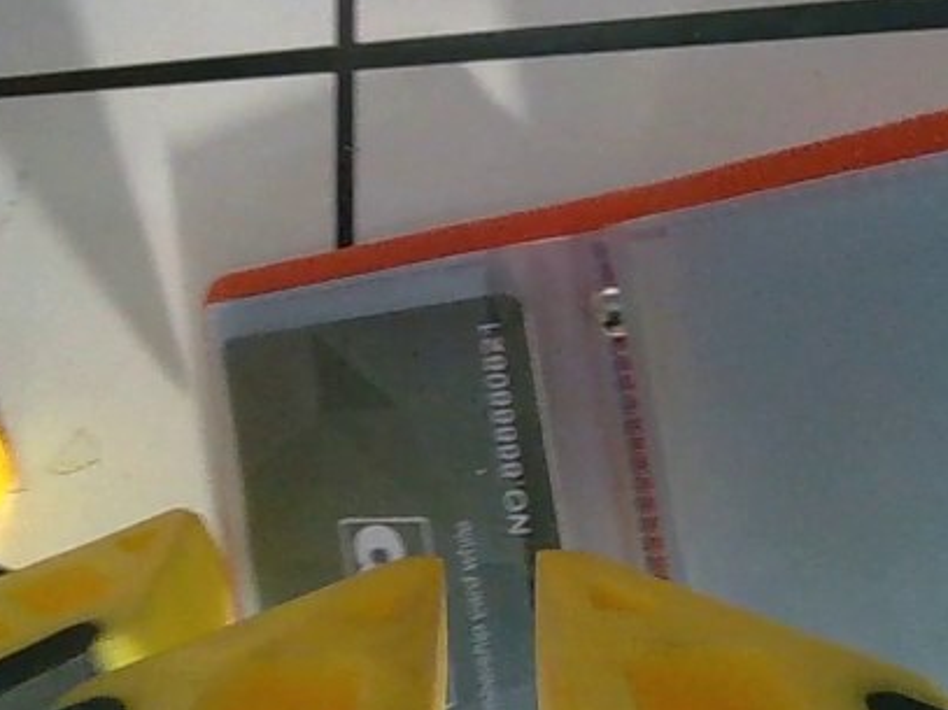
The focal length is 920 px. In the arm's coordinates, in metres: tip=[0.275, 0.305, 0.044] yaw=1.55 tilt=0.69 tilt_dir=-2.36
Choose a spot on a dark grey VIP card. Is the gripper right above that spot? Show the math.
Dark grey VIP card: pixel (387, 429)
Going straight down, the gripper lands at: (592, 535)
Offset right in the image ≈ -0.028 m
Offset up in the image ≈ 0.011 m
Image right, in the arm's axes = (cos(yaw), sin(yaw)) = (cos(1.55), sin(1.55)) = (0.021, 1.000)
Image up, in the arm's axes = (-sin(yaw), cos(yaw)) = (-1.000, 0.021)
Move = offset right × image right + offset up × image up = -0.028 × (0.021, 1.000) + 0.011 × (-1.000, 0.021) = (-0.012, -0.028) m
Goal = tip + move = (0.275, 0.305) + (-0.012, -0.028) = (0.263, 0.277) m
Distance to move = √((-0.012)² + (-0.028)²) = 0.030 m
Lined up (within 0.02 m)? 0.030 ≥ 0.02, so no
